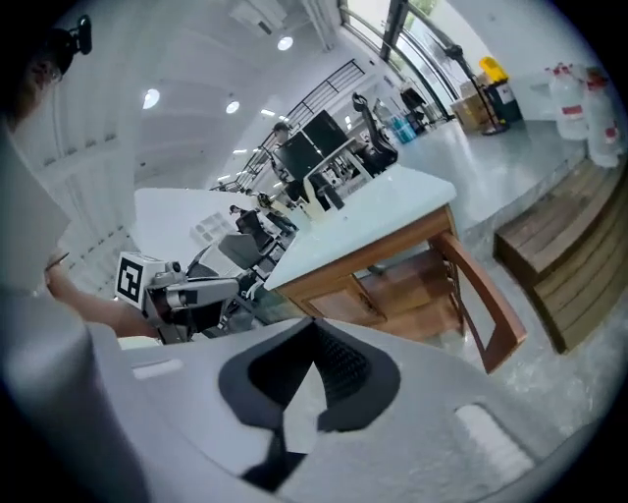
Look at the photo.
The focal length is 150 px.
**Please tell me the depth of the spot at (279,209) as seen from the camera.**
2.1 feet

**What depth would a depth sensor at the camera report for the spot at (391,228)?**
0.9 feet

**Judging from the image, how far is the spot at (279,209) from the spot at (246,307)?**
3.3 feet

